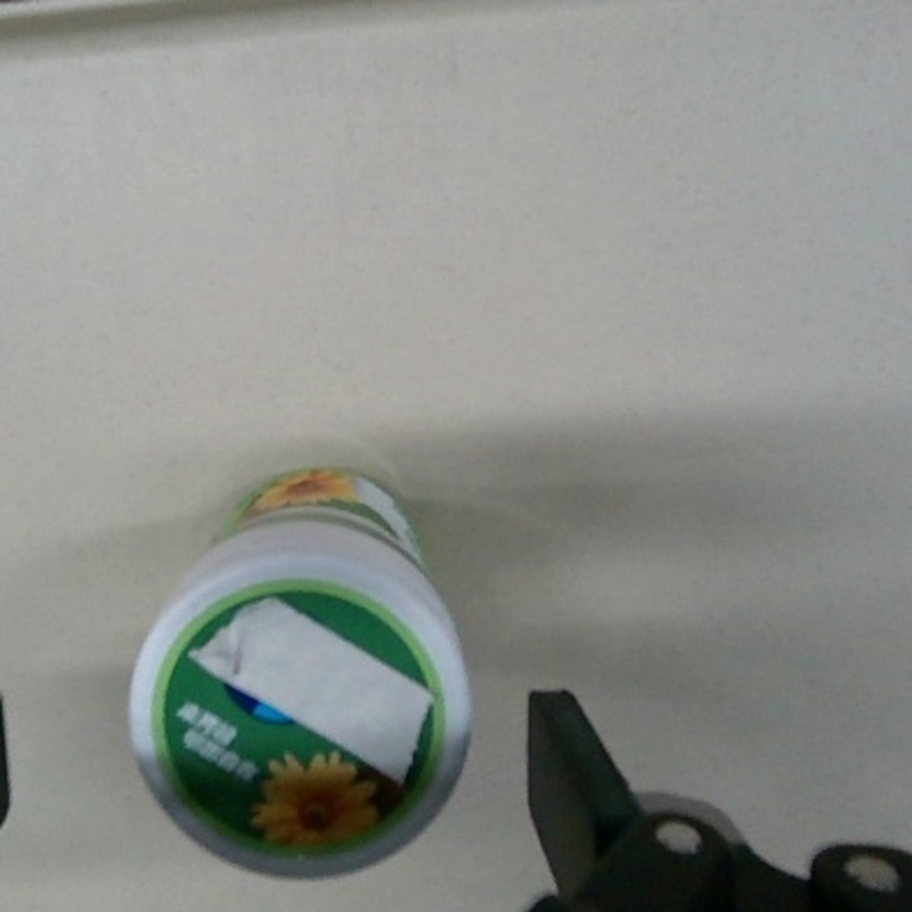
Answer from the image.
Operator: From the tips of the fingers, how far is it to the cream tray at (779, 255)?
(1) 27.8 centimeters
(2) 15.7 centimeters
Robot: 2
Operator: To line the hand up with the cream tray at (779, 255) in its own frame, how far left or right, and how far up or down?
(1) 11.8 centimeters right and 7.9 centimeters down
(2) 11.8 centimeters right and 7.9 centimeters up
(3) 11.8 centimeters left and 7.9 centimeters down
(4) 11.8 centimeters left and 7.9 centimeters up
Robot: 2
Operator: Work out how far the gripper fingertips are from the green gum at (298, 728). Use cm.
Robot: 1.5 centimeters
